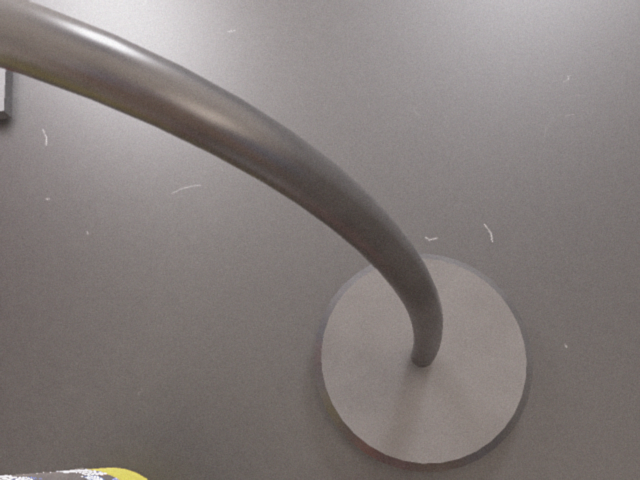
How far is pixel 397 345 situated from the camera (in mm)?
389

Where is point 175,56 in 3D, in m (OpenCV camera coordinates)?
(-0.111, -0.140, 0.487)

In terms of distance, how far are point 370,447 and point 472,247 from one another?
14.6 centimetres

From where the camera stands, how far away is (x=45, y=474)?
30.3 centimetres

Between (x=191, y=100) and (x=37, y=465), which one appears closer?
(x=191, y=100)

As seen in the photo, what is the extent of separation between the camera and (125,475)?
0.37 metres

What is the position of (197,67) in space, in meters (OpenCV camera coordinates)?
(-0.093, -0.131, 0.482)

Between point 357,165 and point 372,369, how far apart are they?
14.5cm

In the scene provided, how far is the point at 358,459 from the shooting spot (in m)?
0.39

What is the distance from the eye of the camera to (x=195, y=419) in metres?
0.40

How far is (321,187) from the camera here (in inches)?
6.10

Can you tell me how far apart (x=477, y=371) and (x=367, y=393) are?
0.07 m

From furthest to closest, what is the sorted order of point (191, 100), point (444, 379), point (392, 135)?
point (392, 135) → point (444, 379) → point (191, 100)

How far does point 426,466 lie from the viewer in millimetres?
368

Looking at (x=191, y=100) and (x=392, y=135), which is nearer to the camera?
(x=191, y=100)

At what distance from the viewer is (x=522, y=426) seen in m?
0.39

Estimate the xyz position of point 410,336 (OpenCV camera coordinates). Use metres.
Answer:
(0.056, 0.059, 0.390)

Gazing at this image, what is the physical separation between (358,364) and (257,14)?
0.924ft

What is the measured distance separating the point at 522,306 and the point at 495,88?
16.0 centimetres

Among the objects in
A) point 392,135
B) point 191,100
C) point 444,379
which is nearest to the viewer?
point 191,100

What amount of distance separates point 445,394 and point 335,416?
6.7cm

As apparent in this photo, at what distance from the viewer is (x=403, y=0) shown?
19.23 inches
